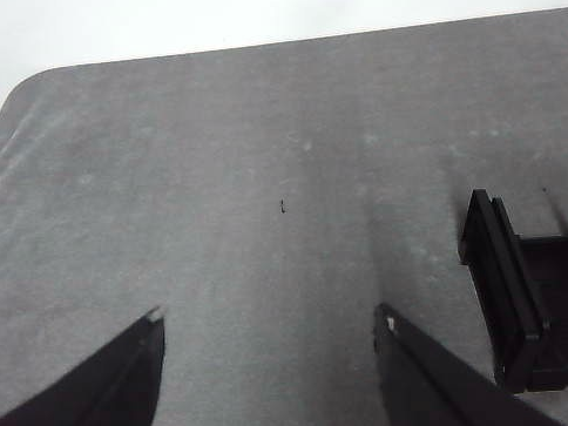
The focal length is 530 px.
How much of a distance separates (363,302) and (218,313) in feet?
0.39

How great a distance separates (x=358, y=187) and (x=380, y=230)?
56 millimetres

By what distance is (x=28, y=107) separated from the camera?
662 millimetres

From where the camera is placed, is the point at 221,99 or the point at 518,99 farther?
the point at 221,99

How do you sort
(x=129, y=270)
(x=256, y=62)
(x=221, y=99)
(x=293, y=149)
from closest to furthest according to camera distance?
(x=129, y=270) → (x=293, y=149) → (x=221, y=99) → (x=256, y=62)

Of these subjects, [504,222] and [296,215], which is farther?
[296,215]

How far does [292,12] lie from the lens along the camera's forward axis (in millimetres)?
662

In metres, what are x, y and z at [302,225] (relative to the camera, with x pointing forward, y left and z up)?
(0.488, -0.017, -0.012)

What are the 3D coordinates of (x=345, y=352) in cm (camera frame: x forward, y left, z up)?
(40.5, -4.6, -10.5)

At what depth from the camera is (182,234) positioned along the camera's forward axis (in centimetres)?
49.8

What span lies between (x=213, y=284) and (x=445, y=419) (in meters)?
0.39

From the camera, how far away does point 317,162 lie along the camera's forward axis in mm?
540

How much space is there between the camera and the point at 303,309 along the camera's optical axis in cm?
43.3

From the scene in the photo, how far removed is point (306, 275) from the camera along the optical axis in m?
0.45

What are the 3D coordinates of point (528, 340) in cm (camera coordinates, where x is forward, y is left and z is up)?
(31.9, -14.3, -7.5)

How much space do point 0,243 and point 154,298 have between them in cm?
18.1

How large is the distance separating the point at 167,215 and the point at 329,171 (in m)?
0.17

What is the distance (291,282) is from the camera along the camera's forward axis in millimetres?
450

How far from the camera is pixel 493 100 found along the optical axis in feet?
1.87

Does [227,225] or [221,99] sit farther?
[221,99]

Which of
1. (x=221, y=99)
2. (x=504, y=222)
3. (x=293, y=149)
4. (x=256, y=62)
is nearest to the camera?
(x=504, y=222)

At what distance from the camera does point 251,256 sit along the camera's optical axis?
1.550 ft

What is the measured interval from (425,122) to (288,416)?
331 millimetres
